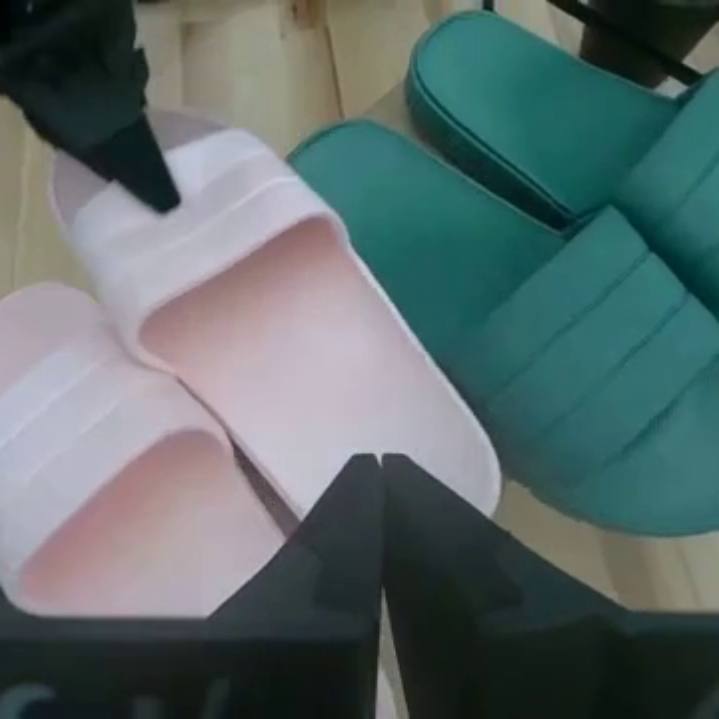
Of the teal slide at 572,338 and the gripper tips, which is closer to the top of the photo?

the teal slide at 572,338

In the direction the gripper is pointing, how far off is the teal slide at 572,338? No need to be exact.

roughly 15 cm

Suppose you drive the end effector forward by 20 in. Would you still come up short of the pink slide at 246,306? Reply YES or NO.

NO

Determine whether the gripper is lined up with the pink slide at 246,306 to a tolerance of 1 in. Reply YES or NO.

NO

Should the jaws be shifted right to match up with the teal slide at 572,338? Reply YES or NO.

YES

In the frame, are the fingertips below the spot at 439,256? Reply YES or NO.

YES

